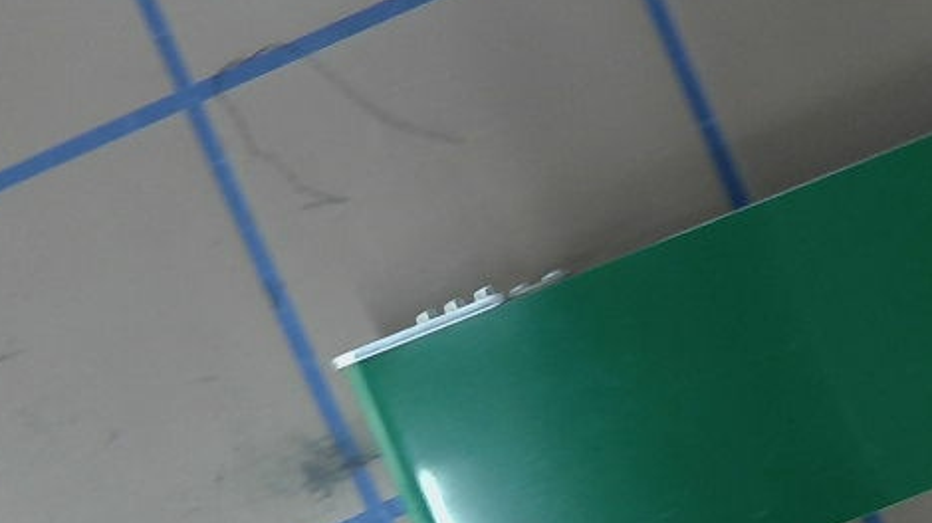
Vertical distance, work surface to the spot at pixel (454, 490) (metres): 0.069
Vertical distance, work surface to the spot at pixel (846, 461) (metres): 0.069
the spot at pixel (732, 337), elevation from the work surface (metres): 0.069
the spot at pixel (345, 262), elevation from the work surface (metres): 0.000
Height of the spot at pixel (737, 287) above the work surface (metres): 0.069
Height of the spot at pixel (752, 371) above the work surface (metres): 0.069
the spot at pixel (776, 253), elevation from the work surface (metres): 0.069
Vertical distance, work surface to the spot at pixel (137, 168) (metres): 0.000
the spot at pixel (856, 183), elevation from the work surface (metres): 0.069
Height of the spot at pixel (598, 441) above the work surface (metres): 0.069
